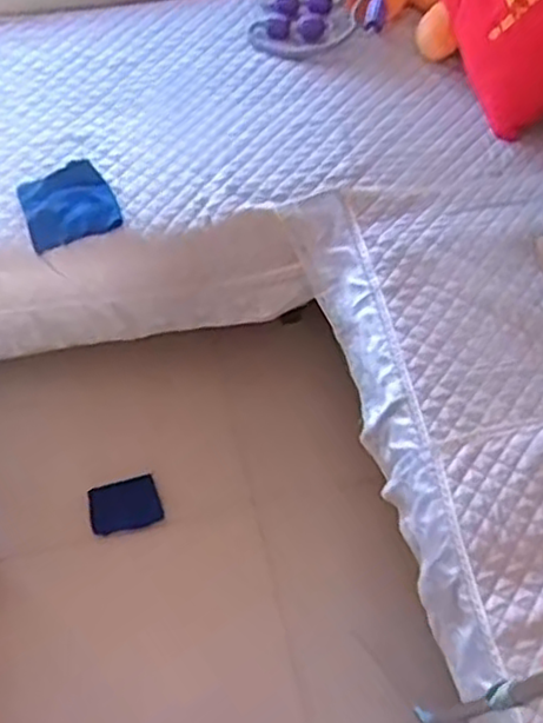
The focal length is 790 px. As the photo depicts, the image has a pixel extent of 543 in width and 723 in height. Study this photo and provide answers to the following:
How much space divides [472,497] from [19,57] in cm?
138.5

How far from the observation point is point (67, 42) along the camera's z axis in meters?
1.886

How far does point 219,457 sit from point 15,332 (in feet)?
1.508

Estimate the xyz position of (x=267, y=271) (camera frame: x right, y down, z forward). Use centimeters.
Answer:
(-0.5, -16.5, 155.8)

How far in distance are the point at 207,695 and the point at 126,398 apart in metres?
0.639

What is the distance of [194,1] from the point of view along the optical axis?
1966 millimetres

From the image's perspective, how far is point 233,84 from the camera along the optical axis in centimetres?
177.7

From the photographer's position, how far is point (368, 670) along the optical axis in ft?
4.349

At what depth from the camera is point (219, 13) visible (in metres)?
1.908

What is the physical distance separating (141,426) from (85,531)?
24.6cm

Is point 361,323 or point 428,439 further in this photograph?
point 361,323

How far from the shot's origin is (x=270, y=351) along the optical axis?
160.1 cm

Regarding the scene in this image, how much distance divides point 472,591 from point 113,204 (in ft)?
3.156

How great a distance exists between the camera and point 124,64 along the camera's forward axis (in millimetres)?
1832

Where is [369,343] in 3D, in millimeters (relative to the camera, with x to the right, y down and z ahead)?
(168, -27, 1369)

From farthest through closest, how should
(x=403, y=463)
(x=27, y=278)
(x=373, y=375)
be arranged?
(x=27, y=278) > (x=373, y=375) > (x=403, y=463)

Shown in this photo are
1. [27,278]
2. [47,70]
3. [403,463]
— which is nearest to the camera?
[403,463]

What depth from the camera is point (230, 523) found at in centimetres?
154.3

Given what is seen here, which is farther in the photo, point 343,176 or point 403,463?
point 343,176

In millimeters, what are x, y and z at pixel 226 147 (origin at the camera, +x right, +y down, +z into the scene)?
(-87, -412, 1656)

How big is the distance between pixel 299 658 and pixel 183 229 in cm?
82.7

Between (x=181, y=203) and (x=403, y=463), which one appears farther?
(x=181, y=203)

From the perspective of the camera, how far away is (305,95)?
5.794 ft
